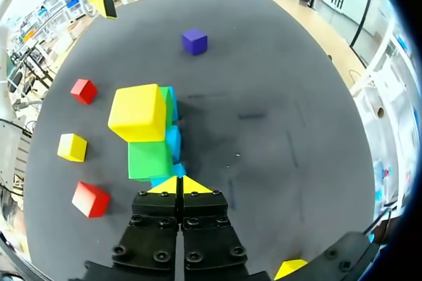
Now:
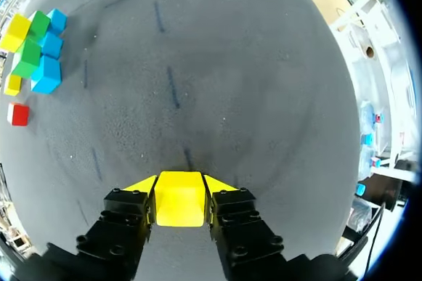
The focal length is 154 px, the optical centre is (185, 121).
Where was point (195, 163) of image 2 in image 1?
[304, 252]
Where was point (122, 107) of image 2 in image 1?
[270, 228]
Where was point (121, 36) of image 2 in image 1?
[268, 165]
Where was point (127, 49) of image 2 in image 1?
[274, 179]
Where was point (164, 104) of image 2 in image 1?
[296, 223]
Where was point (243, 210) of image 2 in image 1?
on the gripper
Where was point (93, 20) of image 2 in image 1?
[228, 129]
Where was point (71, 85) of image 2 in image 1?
hidden
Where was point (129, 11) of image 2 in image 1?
[269, 136]
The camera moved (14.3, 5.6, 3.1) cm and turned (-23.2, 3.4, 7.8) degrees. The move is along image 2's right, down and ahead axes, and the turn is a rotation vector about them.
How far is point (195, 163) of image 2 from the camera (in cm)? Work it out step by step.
Same point in image 1: (304, 252)
Lens distortion: too large to triangulate
Depth by eye: about 11.2 cm
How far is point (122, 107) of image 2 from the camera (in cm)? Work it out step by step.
Same point in image 1: (270, 228)
Lens distortion: too large to triangulate
Depth by eye: about 11.9 cm
